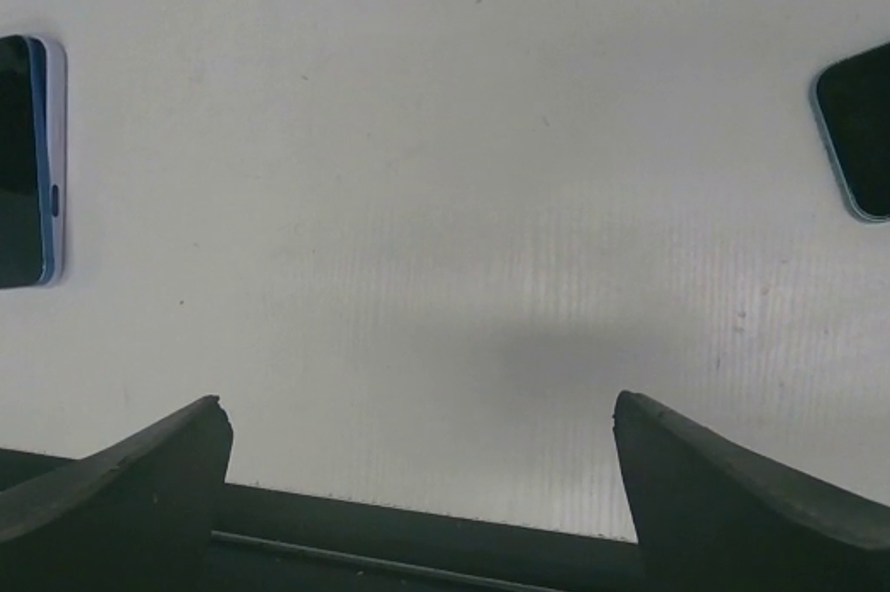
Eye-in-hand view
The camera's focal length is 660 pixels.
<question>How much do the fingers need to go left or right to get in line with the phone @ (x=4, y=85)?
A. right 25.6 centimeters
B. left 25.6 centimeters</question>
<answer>B</answer>
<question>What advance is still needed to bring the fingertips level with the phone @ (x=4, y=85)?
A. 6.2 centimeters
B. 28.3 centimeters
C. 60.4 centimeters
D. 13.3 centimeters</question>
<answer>B</answer>
